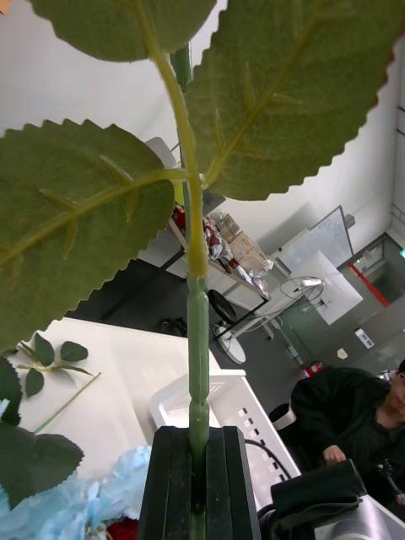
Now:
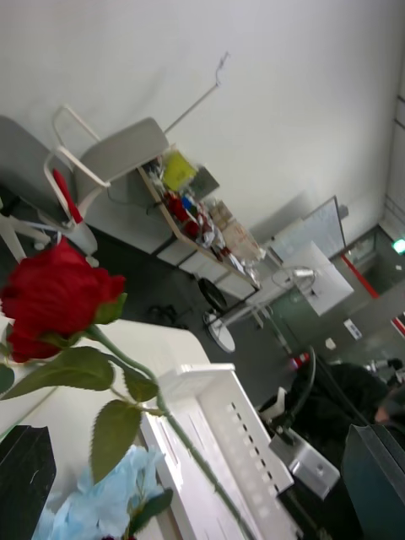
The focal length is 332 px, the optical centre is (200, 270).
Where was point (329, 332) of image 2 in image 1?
[340, 342]
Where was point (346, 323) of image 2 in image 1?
[357, 333]
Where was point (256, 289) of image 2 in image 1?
[265, 300]
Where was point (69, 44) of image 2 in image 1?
[81, 72]
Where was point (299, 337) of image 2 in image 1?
[311, 348]
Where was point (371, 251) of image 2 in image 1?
[380, 259]
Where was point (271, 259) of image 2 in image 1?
[279, 270]
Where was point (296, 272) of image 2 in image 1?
[304, 282]
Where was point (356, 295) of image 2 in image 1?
[366, 304]
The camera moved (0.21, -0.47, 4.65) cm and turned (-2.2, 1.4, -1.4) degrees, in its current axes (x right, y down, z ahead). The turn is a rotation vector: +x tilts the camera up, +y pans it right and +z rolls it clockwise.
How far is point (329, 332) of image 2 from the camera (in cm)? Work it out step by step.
In image 1: (340, 342)
Lens distortion: small
Corrected for the turn = (340, 342) rotated by (2.2, -1.4, 1.4) degrees = (328, 331)
Disparity in x = 328 − 329 = -1 px, too small to triangulate
Depth ≈ 579.1 cm
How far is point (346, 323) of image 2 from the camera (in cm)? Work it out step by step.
In image 1: (357, 333)
Lens distortion: small
Corrected for the turn = (357, 333) rotated by (2.2, -1.4, 1.4) degrees = (345, 323)
Disparity in x = 345 − 346 = -1 px, too small to triangulate
Depth ≈ 567.4 cm
